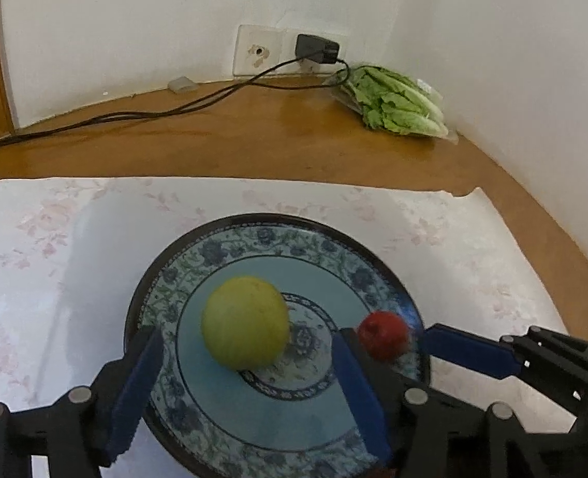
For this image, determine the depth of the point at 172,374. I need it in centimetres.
13.8 cm.
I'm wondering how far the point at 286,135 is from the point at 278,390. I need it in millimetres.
Around 289 mm.
